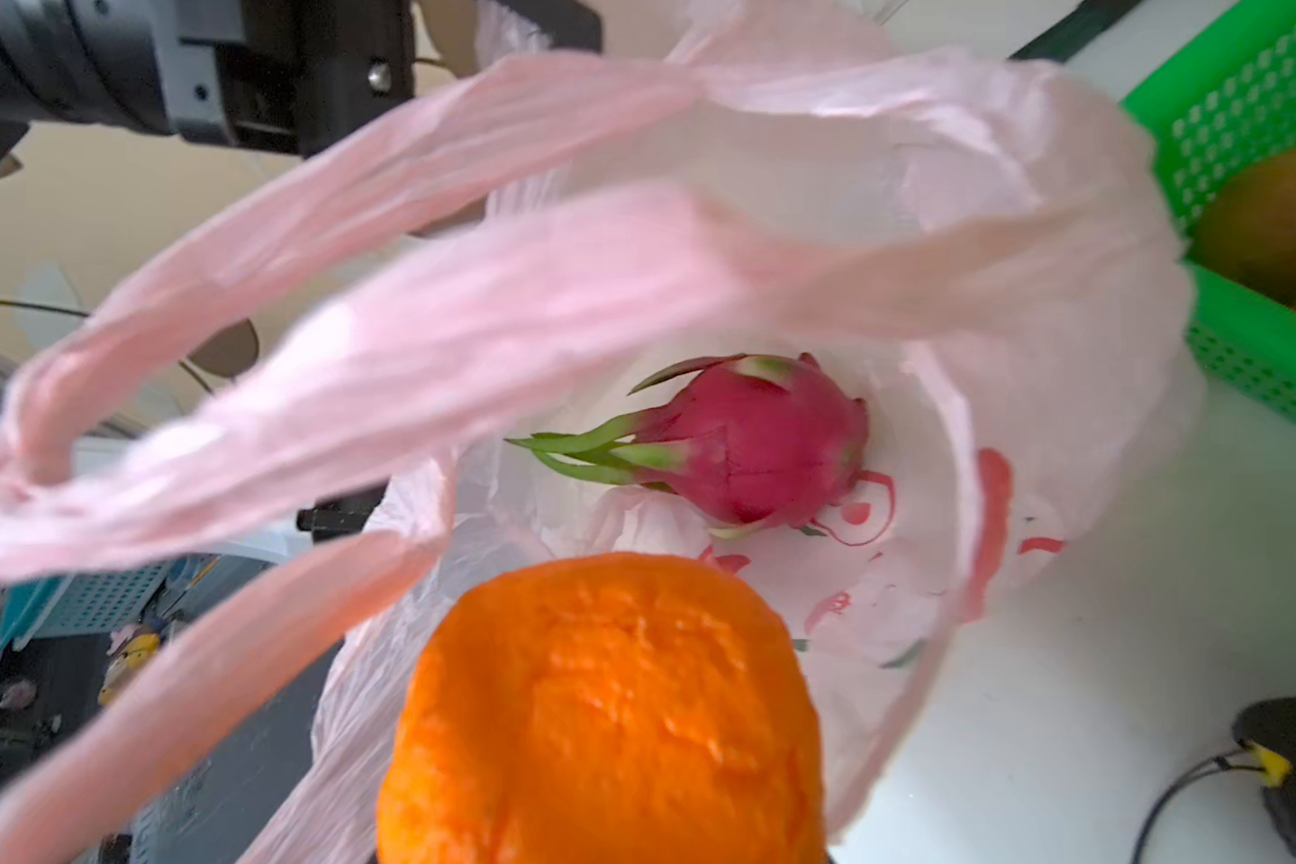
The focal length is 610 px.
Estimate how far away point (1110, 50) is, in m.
0.377
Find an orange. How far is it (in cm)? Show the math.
Pixel: (601, 841)
Edges: (381, 795), (821, 795)
Size in the image = 821 − 381 = 440 px
Physical size ≈ 4.9 cm
Depth = focal length × physical size / size in the image = 610 × 4.9 / 440 = 6.8 cm
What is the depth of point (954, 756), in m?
0.277
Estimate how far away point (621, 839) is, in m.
0.063
